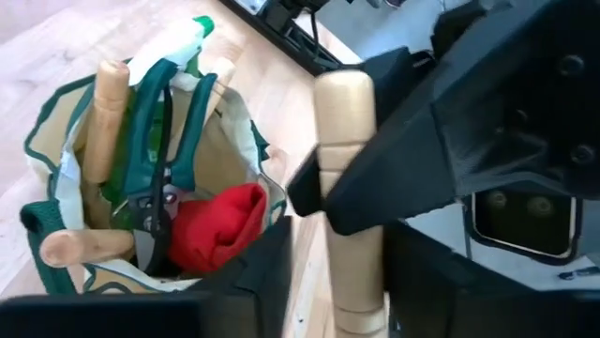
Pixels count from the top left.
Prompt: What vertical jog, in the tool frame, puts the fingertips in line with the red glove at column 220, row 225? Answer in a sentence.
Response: The up/down move of the end effector in its own frame that lines it up with the red glove at column 220, row 225 is 5.3 centimetres down.

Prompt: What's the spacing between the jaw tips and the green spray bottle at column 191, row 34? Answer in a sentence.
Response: The green spray bottle at column 191, row 34 lies roughly 19.3 centimetres from the fingertips.

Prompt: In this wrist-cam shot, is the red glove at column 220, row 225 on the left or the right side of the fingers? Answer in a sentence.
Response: To center on the red glove at column 220, row 225, the arm must translate left.

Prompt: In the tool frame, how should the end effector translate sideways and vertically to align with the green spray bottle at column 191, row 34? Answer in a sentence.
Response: The in-plane displacement from the gripper axis to the green spray bottle at column 191, row 34 amounts to 9.4 centimetres left and 7.5 centimetres up.

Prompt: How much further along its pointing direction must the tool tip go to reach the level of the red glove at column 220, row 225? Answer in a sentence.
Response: In the pointing direction, the distance still to close between the jaws and the red glove at column 220, row 225 is 9.1 centimetres.

